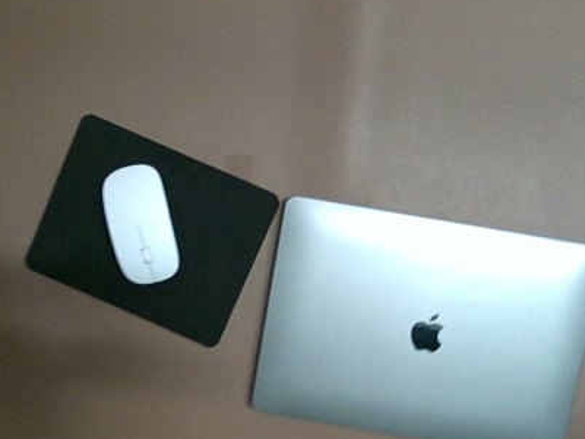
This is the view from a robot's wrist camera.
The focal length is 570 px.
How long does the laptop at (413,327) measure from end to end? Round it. about 0.30 m
